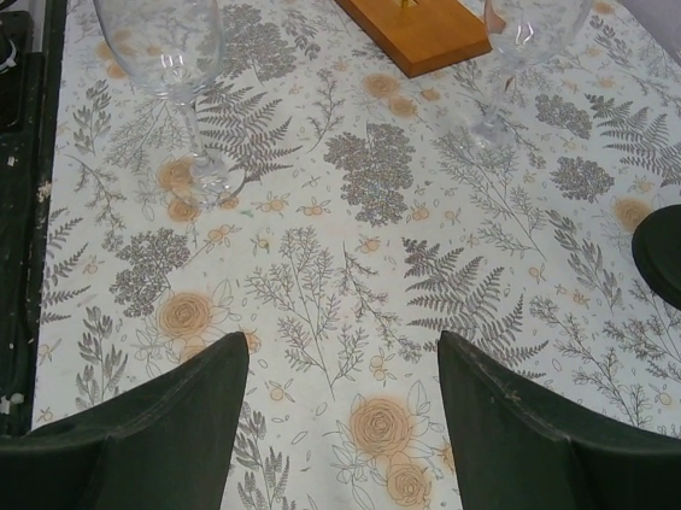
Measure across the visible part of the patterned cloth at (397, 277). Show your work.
True size ≈ 49.9 cm
Opposite edges: (45, 277), (639, 277)
Apparent size = 639 - 45 = 594 px
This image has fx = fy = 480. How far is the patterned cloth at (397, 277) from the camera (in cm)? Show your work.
Depth = focal length × true size / apparent size = 480 × 49.9 / 594 = 40.3 cm
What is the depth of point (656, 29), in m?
0.598
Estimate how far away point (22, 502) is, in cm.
5.1
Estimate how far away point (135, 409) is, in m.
0.085
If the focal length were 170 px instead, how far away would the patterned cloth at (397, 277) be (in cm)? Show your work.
Depth = focal length × true size / apparent size = 170 × 49.9 / 594 = 14.3 cm
